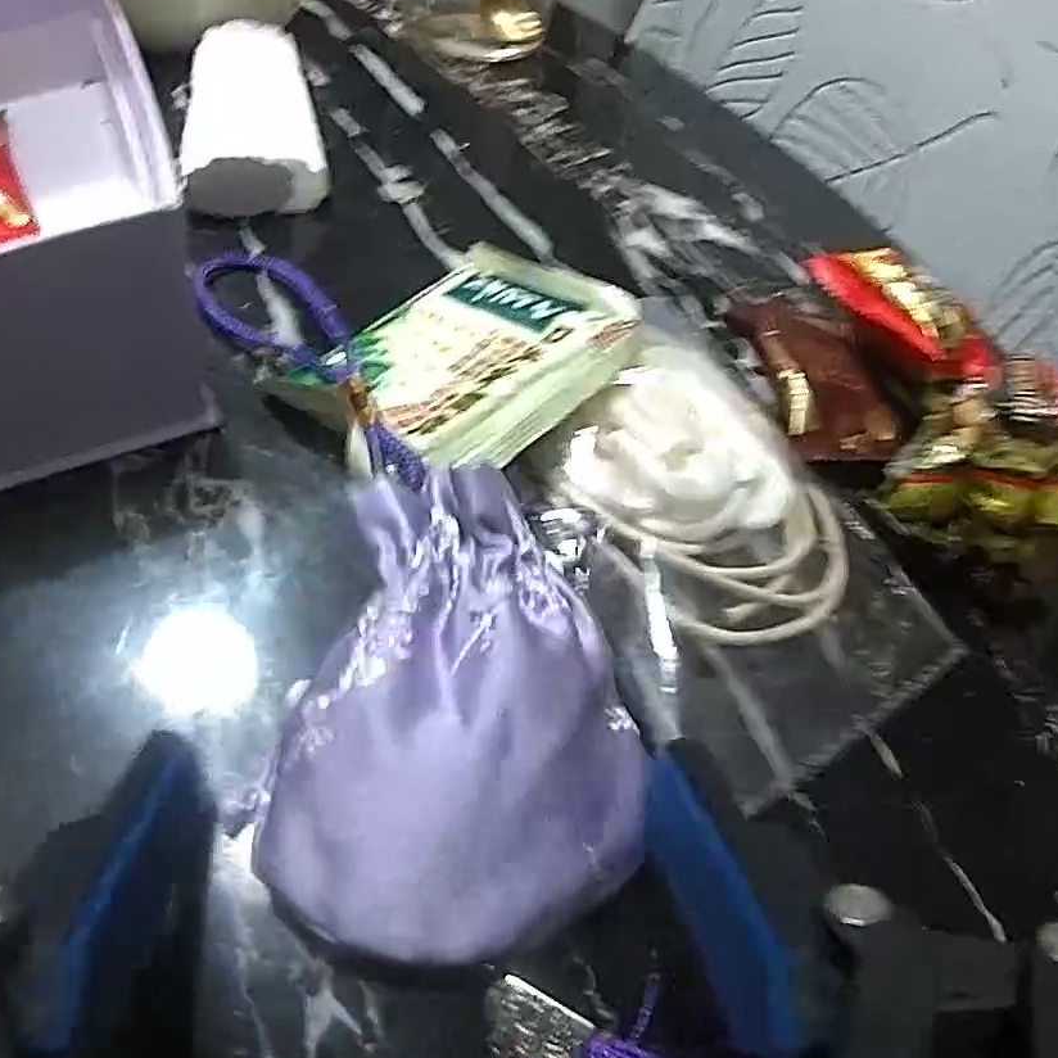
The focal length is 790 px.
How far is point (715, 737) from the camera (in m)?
0.139
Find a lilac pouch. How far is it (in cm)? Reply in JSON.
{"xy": [457, 774], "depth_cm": 9.8}
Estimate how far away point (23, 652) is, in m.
0.135
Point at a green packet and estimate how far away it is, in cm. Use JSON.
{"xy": [500, 346], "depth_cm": 16.5}
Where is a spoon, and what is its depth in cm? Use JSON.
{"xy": [507, 16], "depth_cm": 29.8}
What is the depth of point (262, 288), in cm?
20.1
